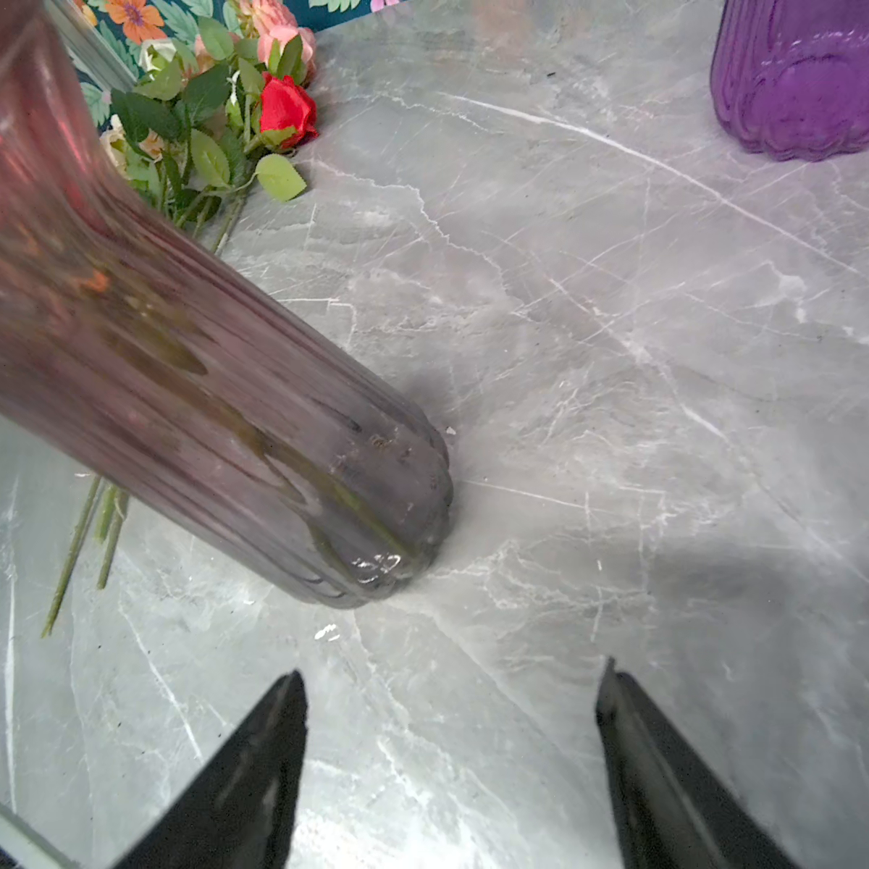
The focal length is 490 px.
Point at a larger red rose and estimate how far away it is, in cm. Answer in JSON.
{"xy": [289, 106], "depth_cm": 42.5}
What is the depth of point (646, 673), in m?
0.184
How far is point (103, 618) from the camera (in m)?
0.299
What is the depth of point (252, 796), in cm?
7.3
